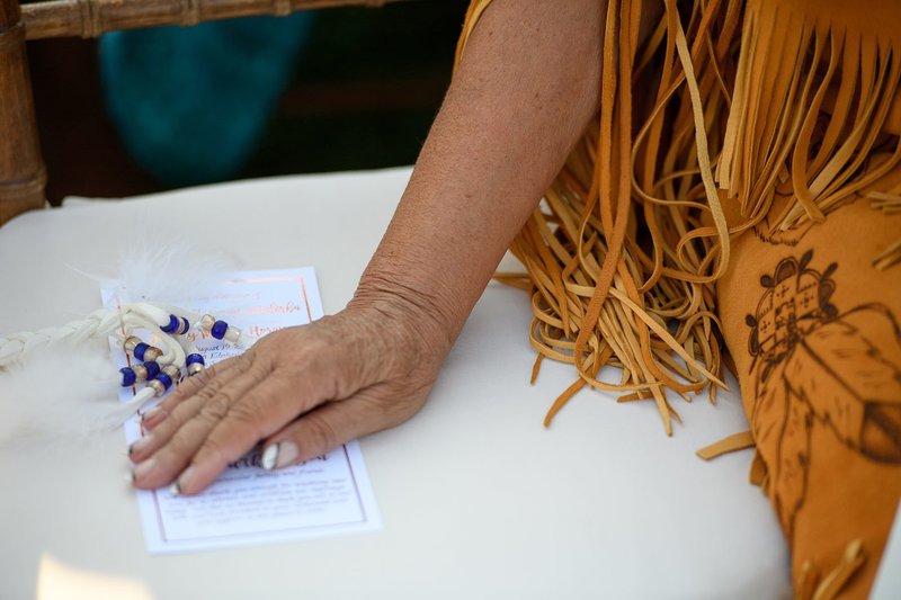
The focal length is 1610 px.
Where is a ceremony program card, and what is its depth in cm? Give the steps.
Location: (244, 478)
Edges: (249, 271), (260, 542)
Span in the image = √((260 - 249)² + (542 - 271)²) = 271 px
Real span ≈ 14.3 cm
Distance from the camera = focal length · real span / span in the image = 1610 · 14.3 / 271 = 85.0 cm
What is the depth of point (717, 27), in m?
0.962
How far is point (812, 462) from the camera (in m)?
0.834
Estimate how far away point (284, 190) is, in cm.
108.5
